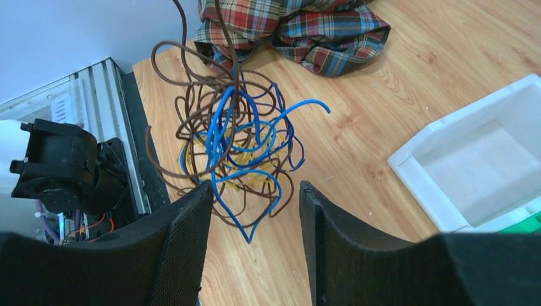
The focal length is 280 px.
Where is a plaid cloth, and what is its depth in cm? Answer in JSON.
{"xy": [327, 33], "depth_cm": 42.0}
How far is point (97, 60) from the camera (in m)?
0.554
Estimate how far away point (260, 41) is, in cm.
49.4
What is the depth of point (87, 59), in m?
0.544
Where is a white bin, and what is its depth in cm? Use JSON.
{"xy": [466, 165], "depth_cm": 35.1}
